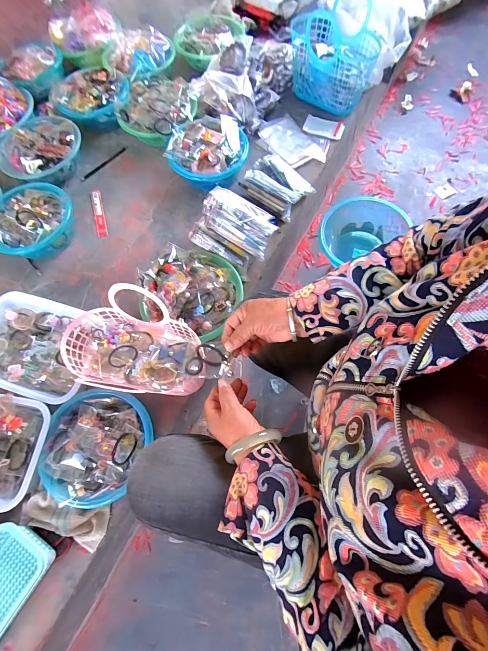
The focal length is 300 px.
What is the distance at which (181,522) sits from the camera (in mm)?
337

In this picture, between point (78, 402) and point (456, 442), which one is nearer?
point (456, 442)

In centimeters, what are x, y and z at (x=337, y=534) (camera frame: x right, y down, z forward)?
(7.5, 16.8, 21.7)

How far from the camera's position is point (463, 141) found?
47.51 inches

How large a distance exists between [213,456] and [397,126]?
1487mm

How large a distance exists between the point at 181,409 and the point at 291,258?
0.63 m

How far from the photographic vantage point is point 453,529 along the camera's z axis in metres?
0.13

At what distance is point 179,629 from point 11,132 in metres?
1.43

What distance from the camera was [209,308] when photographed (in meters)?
0.72

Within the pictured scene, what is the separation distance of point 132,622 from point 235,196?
106.7 centimetres

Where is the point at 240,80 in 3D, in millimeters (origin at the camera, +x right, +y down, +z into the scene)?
(0, -724, 974)

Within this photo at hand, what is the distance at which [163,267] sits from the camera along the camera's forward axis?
2.421 feet

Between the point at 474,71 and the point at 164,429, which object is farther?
the point at 474,71

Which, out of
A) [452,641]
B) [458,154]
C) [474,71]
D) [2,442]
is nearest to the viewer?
[452,641]

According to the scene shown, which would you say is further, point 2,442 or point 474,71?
point 474,71

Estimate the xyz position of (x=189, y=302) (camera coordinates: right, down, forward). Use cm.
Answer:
(-12.1, -4.6, 71.4)

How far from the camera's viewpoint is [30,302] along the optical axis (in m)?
0.76

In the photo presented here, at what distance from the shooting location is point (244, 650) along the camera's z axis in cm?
61.9

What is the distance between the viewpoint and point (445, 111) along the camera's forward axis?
4.220 ft

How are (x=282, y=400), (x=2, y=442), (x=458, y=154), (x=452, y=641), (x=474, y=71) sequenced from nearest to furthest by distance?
(x=452, y=641) < (x=2, y=442) < (x=282, y=400) < (x=458, y=154) < (x=474, y=71)

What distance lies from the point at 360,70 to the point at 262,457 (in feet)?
3.69

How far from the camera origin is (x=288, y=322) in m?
0.41

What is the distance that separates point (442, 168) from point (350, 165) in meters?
0.34
